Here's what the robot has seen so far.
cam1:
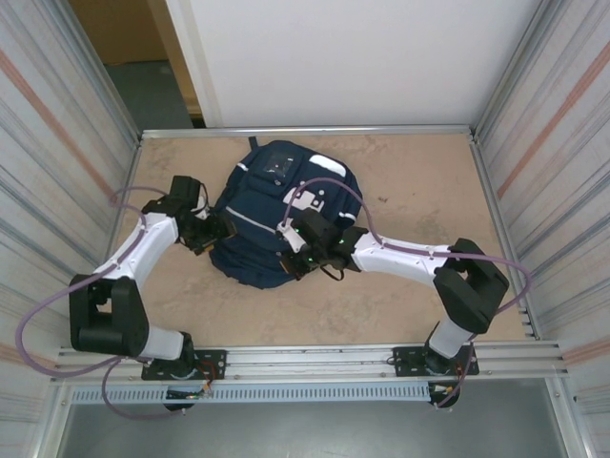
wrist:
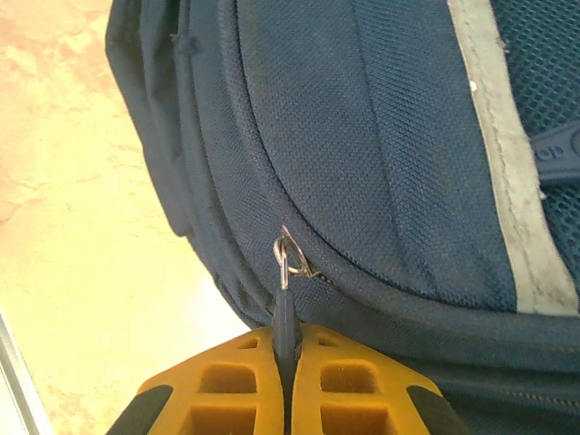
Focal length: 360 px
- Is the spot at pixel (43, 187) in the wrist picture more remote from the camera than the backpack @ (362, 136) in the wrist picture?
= yes
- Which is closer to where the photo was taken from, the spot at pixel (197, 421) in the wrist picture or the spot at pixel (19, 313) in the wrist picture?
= spot at pixel (197, 421) in the wrist picture
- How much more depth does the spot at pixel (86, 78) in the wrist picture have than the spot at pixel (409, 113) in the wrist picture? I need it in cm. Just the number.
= 17.1
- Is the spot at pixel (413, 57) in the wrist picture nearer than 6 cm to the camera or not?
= no
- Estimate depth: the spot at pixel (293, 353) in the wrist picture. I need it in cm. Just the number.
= 7.5
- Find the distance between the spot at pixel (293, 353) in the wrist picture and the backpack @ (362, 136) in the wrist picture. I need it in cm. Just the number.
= 5.5
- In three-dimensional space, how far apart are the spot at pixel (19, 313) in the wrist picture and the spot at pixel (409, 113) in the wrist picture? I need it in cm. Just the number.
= 27.8
